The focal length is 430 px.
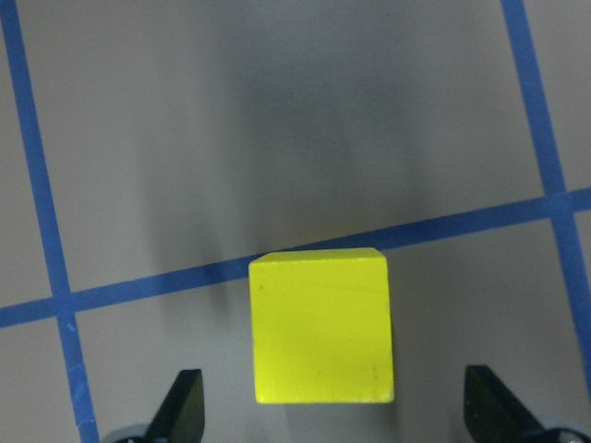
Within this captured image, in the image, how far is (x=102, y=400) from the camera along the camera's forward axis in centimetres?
20.6

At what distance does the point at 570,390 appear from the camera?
0.616 feet

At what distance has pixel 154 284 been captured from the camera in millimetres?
204

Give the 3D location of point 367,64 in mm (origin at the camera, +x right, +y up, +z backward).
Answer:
(32, 73, -197)

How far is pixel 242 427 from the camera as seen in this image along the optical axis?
200 millimetres

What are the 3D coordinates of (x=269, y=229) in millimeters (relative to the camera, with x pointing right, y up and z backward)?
(-13, -3, -200)

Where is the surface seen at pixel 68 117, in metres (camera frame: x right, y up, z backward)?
(-0.112, 0.052, -0.209)

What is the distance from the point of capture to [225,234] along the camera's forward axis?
202 mm

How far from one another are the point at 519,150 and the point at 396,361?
10.9 centimetres

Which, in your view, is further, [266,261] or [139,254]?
[139,254]

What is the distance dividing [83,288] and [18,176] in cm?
6.5

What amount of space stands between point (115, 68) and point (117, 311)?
0.117 m

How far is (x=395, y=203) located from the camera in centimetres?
19.5

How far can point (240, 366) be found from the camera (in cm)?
20.0

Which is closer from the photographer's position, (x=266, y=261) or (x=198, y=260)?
(x=266, y=261)

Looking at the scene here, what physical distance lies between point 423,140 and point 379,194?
0.102 ft

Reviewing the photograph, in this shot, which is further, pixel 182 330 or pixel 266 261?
pixel 182 330

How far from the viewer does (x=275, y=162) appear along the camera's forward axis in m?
0.200

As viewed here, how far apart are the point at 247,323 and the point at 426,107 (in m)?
0.129

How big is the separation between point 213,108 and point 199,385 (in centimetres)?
12.4

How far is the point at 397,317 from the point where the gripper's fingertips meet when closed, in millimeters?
49

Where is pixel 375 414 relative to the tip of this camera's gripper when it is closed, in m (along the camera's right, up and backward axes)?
(0.023, -0.030, -0.035)

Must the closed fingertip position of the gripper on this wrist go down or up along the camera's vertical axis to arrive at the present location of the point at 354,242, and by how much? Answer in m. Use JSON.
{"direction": "up", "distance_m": 0.049}

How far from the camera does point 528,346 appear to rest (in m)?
0.190

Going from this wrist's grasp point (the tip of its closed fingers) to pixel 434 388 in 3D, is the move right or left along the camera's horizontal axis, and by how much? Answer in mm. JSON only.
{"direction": "right", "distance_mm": 49}
